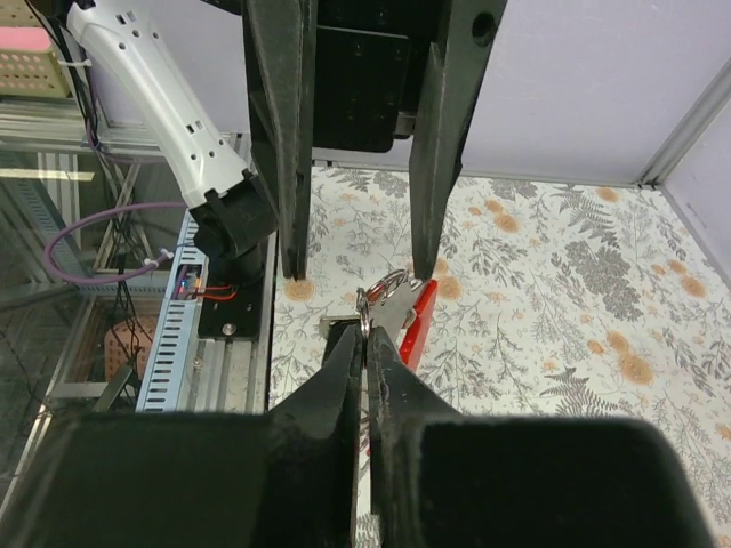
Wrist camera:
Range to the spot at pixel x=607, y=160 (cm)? 86.1cm
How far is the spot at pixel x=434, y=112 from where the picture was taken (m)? 0.149m
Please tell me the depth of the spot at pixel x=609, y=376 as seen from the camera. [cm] 56.6cm
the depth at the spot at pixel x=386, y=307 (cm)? 14.4cm
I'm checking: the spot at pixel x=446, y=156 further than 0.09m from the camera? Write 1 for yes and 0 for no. 1
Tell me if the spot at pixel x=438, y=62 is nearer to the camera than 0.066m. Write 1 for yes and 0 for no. 0
